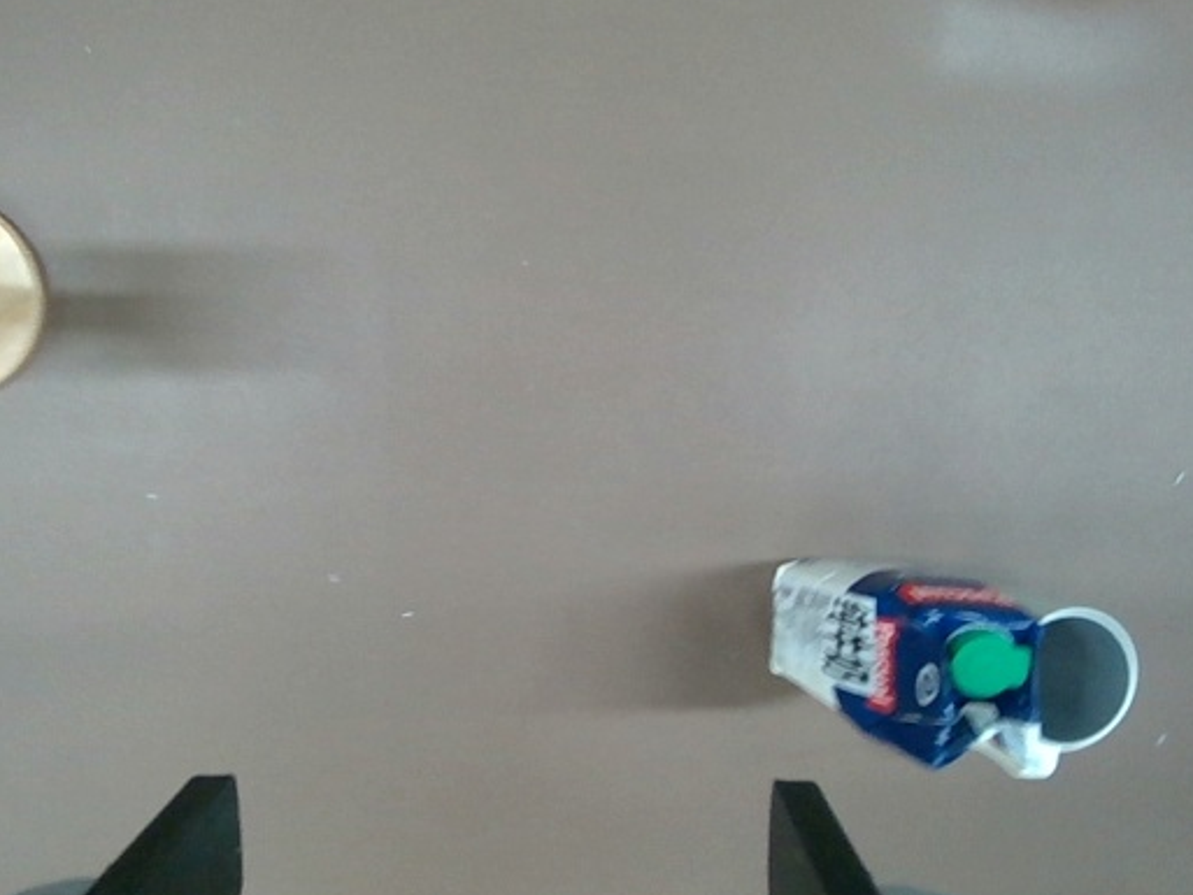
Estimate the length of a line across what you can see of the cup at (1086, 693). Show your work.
True span ~ 8.3 cm
Edge pixels: (1086, 607), (1086, 747)
Span in the image = 747 - 607 = 140 px
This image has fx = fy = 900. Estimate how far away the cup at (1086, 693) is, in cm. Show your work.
Distance from the camera = focal length * true span / span in the image = 900 * 8.3 / 140 = 53.4 cm
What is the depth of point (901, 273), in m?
0.591
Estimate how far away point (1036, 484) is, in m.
0.609
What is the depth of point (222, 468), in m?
0.568
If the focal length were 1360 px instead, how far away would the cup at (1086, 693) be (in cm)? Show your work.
Distance from the camera = focal length * true span / span in the image = 1360 * 8.3 / 140 = 80.6 cm
